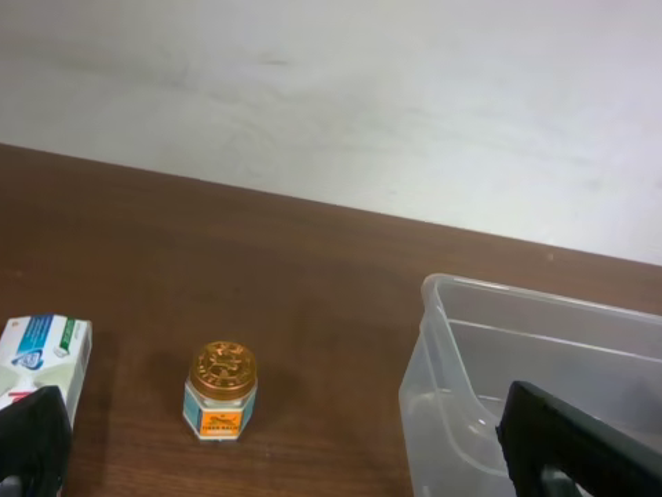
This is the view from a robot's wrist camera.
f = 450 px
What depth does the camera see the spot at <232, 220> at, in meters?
Depth: 0.526 m.

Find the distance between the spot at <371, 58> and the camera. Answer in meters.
0.546 m from the camera.

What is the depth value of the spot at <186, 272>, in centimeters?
About 41.4 cm.

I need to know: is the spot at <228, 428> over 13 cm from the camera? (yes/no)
yes

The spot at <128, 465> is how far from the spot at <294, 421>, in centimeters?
About 10.6 cm apart.

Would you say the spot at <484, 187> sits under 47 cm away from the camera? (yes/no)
no

